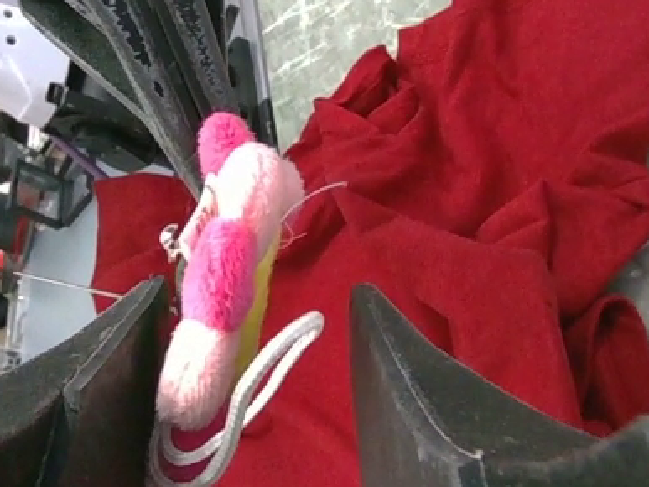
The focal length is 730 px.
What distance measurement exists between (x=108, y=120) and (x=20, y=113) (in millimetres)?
55

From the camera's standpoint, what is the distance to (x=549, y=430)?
0.246 feet

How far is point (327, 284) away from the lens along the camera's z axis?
424 millimetres

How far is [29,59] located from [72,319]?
38.1 centimetres

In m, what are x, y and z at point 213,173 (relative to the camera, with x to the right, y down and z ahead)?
(-0.018, -0.011, 0.118)

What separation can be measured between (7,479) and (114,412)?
3.6 centimetres

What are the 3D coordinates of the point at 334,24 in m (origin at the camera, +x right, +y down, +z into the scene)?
(0.006, -0.153, 0.502)

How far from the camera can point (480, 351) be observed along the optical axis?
0.265 m

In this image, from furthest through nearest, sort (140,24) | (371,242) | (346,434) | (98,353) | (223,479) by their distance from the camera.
1. (223,479)
2. (346,434)
3. (371,242)
4. (140,24)
5. (98,353)

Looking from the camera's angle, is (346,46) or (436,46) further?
(346,46)

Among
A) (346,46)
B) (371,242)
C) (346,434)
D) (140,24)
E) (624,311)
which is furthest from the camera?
(346,46)

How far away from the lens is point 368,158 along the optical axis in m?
0.344

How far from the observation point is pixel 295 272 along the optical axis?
17.69 inches

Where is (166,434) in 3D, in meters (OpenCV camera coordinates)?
(-0.023, 0.027, 0.105)

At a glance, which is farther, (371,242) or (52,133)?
(52,133)

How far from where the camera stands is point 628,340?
0.892 feet

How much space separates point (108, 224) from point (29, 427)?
420 mm

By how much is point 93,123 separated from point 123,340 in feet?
1.267

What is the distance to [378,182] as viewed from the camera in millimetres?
335

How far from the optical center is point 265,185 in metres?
0.112

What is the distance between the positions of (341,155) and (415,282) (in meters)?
0.102

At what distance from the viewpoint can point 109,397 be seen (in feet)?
0.311

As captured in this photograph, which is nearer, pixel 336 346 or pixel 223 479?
pixel 336 346
